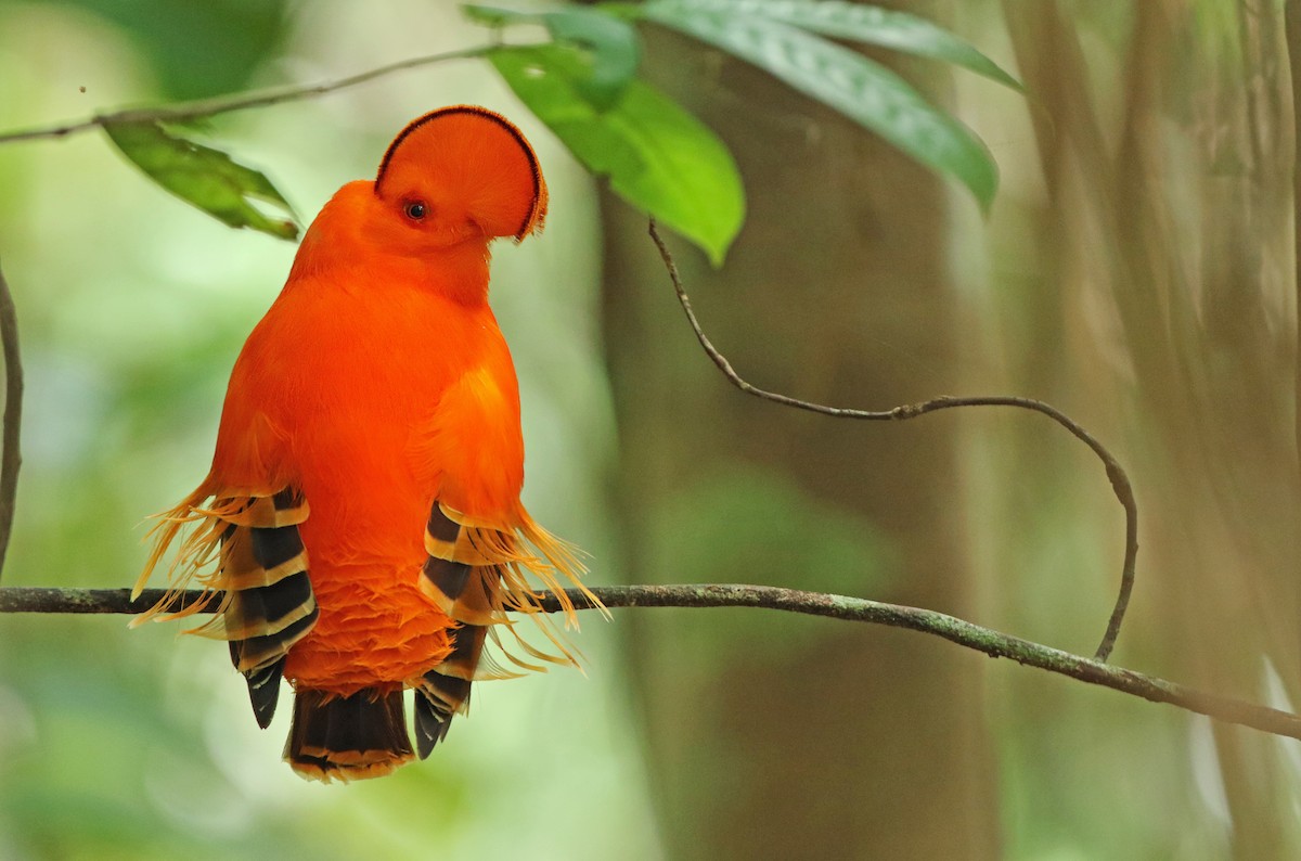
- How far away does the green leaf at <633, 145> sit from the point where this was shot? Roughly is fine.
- 70 centimeters
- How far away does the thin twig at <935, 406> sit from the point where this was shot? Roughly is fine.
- 76 centimeters
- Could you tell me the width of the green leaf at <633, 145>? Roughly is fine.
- 4 centimeters
